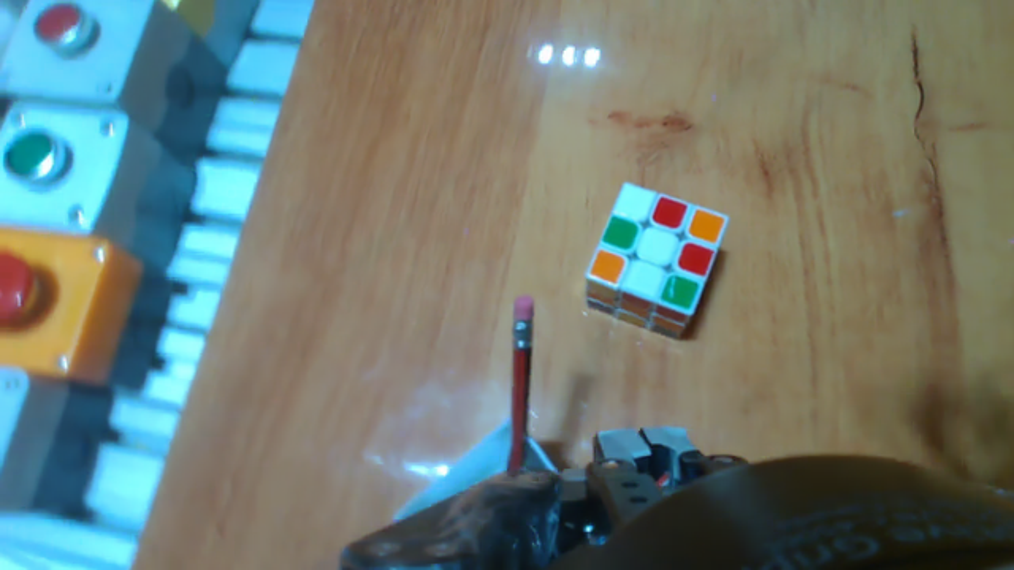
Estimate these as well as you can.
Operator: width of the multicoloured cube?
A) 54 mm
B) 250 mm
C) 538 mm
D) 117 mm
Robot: A)
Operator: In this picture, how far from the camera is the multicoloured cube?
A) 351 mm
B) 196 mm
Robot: A)
